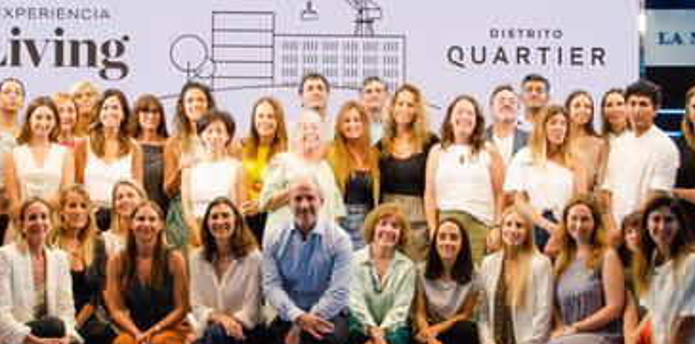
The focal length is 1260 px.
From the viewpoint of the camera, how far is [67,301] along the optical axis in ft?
18.1

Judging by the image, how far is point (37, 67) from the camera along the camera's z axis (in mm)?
8661

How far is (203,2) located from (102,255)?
10.9 feet

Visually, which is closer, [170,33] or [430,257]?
[430,257]

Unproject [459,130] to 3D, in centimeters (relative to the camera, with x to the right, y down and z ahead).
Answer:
(57, -21, 646)

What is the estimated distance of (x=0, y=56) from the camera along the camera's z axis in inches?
338

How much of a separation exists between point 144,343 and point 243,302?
475 mm

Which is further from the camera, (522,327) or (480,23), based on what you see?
(480,23)

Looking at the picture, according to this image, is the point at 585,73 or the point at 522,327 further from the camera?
the point at 585,73

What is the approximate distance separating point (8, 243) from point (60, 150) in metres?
0.85

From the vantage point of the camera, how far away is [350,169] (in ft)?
21.1

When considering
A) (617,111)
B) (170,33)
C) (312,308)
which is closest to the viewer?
(312,308)

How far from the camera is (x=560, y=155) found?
6508mm

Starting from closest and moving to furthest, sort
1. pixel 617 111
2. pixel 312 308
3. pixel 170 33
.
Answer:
pixel 312 308 < pixel 617 111 < pixel 170 33

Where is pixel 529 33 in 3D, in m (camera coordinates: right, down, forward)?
(1.30, -0.99, 8.95)

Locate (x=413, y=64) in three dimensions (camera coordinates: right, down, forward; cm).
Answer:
(47, -78, 903)

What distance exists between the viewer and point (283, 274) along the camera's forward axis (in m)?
5.66

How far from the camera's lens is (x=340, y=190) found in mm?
6416

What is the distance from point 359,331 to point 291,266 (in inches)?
17.5

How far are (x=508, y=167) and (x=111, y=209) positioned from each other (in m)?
2.05

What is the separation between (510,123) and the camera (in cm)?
684

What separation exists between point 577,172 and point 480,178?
1.74 feet

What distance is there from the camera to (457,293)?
233 inches
